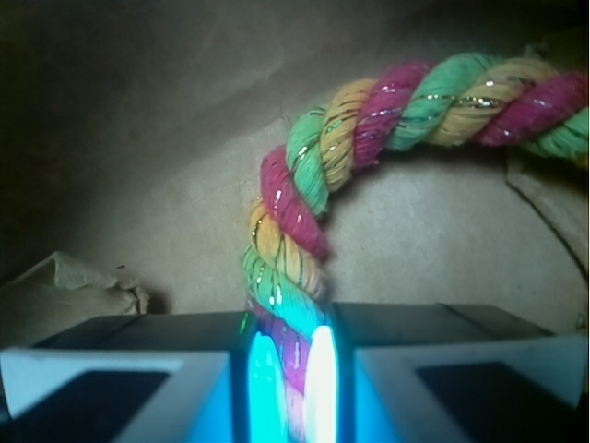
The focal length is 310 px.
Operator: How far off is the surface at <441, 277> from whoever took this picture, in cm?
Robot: That's 6.6 centimetres.
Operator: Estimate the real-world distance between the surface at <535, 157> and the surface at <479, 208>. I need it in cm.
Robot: It comes to 1.8 centimetres.
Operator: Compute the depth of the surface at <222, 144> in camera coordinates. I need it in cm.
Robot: That's 9.0 centimetres.
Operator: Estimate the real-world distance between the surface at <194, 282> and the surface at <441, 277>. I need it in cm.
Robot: My estimate is 6.1 centimetres.
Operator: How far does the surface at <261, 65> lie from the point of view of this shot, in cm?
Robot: Looks like 8.4 centimetres.
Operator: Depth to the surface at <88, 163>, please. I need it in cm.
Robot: It's about 9.0 centimetres away.
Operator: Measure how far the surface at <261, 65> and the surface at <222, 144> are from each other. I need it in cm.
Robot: Best guess: 2.4 centimetres.
